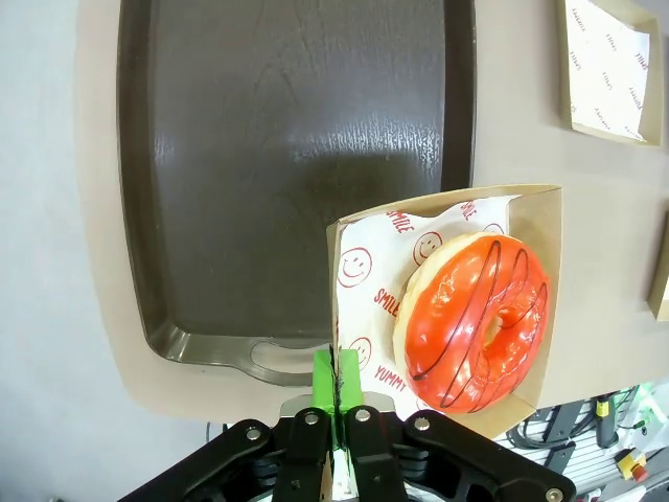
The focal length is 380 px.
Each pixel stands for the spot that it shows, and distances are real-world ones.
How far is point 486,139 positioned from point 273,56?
0.626 ft

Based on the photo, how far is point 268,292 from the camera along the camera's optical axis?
1.107 ft

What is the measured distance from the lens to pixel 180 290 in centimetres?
33.7

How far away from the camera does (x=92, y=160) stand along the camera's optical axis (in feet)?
0.98

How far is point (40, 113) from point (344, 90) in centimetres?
138.1

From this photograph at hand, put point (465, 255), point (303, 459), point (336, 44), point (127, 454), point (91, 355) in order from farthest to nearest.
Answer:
point (127, 454)
point (91, 355)
point (336, 44)
point (465, 255)
point (303, 459)

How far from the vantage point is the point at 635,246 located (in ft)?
1.09

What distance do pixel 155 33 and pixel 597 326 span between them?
0.55m

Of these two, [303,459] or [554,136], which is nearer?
[303,459]

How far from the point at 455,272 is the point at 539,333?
0.215 feet

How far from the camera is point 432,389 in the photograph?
16.6 centimetres

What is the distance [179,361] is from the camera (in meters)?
0.34

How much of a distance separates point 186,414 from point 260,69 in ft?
1.21

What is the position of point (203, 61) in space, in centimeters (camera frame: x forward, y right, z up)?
(27.1, -10.8, 16.0)

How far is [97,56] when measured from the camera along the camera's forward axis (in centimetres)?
26.6

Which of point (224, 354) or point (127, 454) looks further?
point (127, 454)

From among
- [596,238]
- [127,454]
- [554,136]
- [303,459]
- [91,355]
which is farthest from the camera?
[127,454]

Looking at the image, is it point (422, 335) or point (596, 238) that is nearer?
point (422, 335)

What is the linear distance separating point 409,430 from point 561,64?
1.123ft

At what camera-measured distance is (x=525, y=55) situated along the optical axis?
27.2 centimetres

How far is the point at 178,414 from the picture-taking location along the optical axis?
390 mm

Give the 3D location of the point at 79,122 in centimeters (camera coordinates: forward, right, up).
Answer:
(28.7, -24.2, 12.6)

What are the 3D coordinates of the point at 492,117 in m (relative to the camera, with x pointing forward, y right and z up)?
(0.291, 0.136, 0.118)
